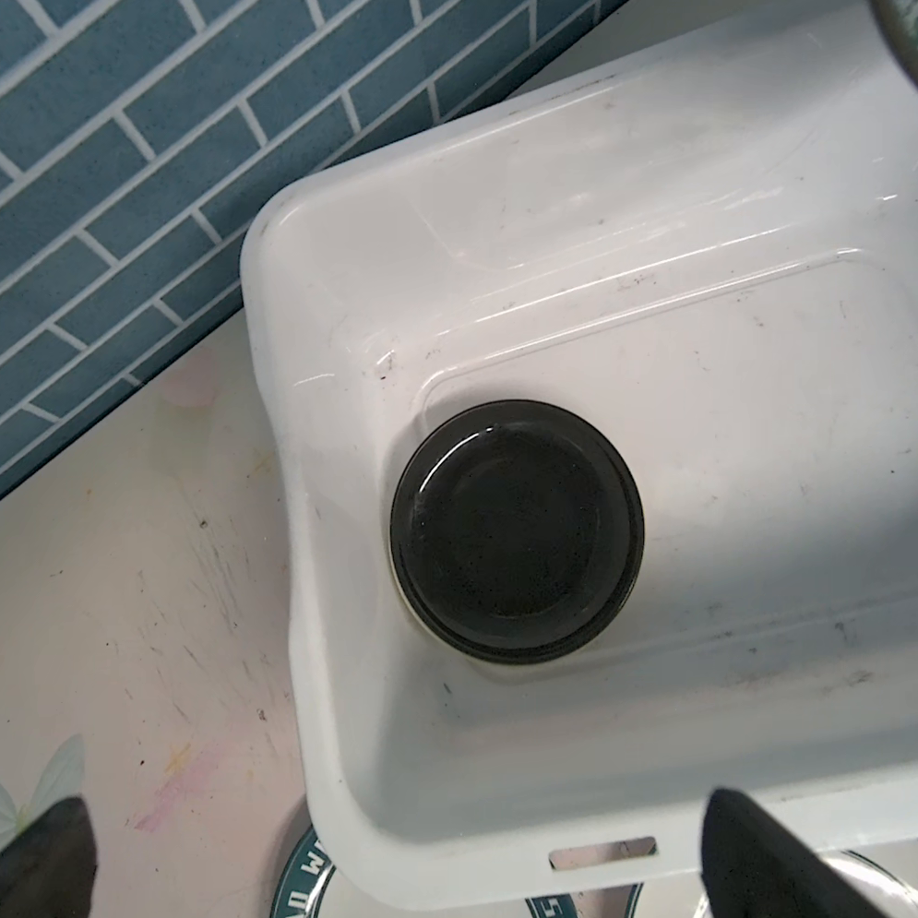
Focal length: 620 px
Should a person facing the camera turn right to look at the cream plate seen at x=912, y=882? no
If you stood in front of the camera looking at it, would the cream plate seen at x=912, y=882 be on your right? no
